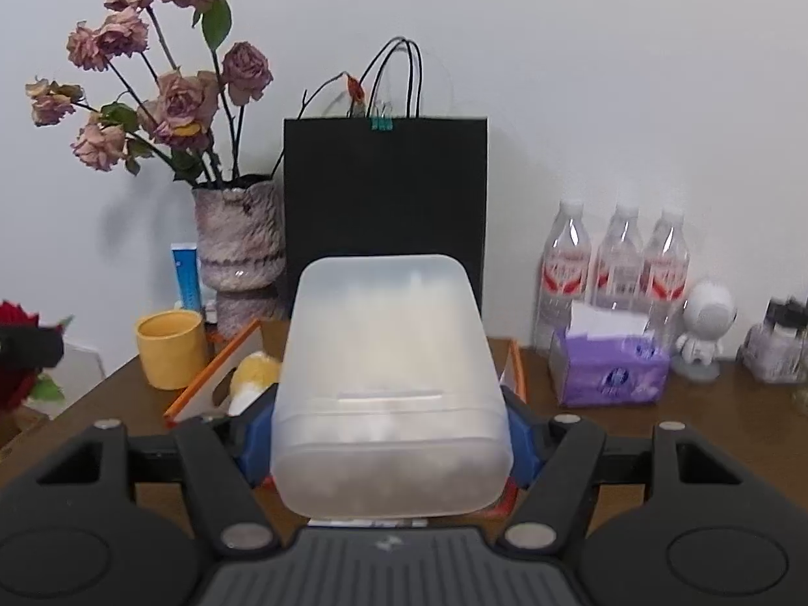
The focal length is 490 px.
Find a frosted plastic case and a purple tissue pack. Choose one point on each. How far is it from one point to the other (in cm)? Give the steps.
Frosted plastic case: at (388, 422), depth ≈ 10.6 cm
Purple tissue pack: at (593, 372), depth ≈ 52.4 cm
Gap across the image ≈ 24.9 cm
Depth gap = 52.4 - 10.6 = 41.8 cm
Distance = √(gap across the image² + depth gap²) = √(24.9² + 41.8²) = 48.7 cm
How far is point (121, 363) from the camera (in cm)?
96.1
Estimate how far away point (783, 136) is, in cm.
50.6
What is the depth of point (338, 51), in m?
0.633
